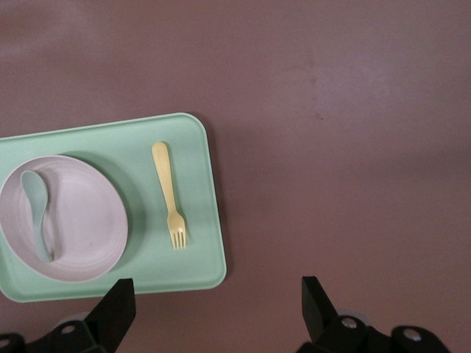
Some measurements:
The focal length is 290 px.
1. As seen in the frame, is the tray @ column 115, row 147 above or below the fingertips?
Above.
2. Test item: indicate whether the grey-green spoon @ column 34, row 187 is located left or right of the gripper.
Left.
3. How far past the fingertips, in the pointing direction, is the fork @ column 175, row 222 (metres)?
0.26 m.
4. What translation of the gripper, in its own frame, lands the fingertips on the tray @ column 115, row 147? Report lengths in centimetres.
16 cm left, then 7 cm up, then 26 cm forward.
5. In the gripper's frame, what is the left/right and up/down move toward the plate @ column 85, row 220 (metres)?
0.22 m left, then 0.04 m down.
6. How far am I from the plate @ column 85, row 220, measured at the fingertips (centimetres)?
35 cm.
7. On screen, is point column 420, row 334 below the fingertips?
Yes.
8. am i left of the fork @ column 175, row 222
No.
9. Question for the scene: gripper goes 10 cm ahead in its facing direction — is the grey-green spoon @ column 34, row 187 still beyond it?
Yes.
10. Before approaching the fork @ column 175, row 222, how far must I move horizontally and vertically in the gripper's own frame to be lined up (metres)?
0.08 m left, then 0.04 m down.
